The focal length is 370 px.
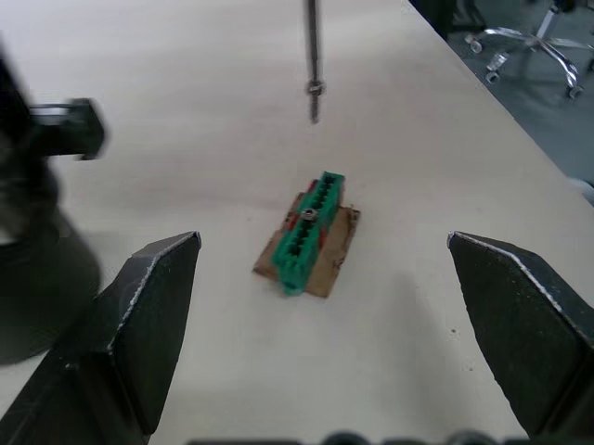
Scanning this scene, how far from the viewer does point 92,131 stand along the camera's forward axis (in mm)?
84

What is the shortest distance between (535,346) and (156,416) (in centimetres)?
7.2

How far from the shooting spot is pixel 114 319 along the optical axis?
0.199 feet

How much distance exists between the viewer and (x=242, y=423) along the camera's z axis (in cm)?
9.3

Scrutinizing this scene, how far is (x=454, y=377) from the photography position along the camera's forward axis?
9.9 centimetres

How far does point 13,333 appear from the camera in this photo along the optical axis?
98 millimetres

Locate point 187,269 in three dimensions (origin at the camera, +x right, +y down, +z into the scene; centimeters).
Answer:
(-2.8, 1.2, 9.4)

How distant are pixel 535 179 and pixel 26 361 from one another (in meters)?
0.192

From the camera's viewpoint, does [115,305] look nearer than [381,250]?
Yes

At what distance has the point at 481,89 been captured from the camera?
20.0 centimetres

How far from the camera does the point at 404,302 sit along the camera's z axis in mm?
115

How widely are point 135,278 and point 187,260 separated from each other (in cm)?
2.6

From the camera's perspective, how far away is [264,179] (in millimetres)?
154

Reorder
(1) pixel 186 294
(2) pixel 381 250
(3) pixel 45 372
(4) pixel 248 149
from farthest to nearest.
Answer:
1. (4) pixel 248 149
2. (2) pixel 381 250
3. (1) pixel 186 294
4. (3) pixel 45 372

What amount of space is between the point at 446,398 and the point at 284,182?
0.096 meters

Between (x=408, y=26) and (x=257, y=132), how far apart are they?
16.3 cm

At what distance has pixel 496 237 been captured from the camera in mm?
129

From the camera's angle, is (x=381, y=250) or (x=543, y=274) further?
(x=381, y=250)

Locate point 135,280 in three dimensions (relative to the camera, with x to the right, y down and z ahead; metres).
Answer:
(-0.030, 0.011, 0.068)

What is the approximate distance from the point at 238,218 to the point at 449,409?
92 mm

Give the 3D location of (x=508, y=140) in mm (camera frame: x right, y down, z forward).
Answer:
(99, -38, 169)

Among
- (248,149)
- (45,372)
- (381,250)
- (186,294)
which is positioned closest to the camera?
(45,372)

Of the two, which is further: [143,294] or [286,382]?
[286,382]
